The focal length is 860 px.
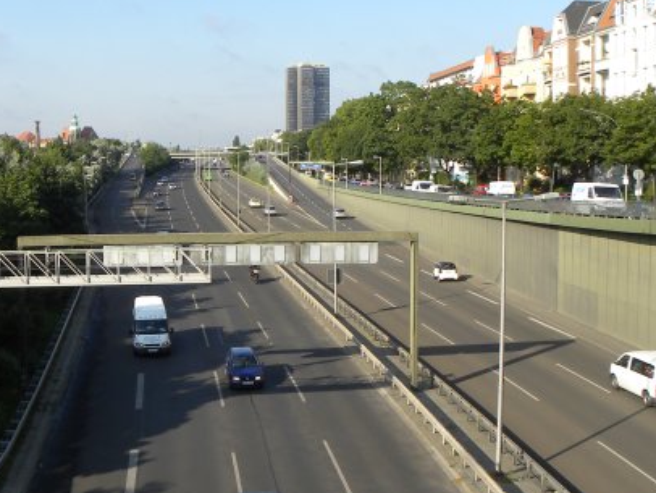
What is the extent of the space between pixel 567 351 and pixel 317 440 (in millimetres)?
18862

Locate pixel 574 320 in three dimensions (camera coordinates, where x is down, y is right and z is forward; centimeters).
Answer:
(421, 1396, 5169)

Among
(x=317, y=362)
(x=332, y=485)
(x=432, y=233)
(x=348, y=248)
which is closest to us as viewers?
(x=332, y=485)

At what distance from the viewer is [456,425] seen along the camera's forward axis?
31.4 m

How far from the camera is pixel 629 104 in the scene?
58.9 m

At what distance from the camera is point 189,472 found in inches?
1071

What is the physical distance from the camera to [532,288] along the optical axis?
57965 millimetres

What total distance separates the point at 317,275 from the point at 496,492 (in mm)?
45259

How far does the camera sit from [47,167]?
2893 inches

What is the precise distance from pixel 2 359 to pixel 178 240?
10944mm

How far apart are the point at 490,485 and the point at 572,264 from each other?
29139mm

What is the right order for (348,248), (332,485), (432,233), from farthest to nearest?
(432,233)
(348,248)
(332,485)

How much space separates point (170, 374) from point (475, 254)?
36510 mm

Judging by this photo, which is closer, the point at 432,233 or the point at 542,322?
the point at 542,322

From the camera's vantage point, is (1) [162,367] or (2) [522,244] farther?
(2) [522,244]

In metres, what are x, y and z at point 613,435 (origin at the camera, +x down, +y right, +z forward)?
(6.53, 9.79, 31.70)

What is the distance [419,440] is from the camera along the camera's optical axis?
30.6 metres

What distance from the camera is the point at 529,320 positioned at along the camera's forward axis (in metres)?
52.6

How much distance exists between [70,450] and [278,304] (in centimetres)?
2930

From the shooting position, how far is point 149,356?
140 ft

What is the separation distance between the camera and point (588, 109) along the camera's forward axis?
65.3 metres

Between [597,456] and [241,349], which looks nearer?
[597,456]

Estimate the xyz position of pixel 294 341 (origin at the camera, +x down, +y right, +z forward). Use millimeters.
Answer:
(5132, -1872, 46749)
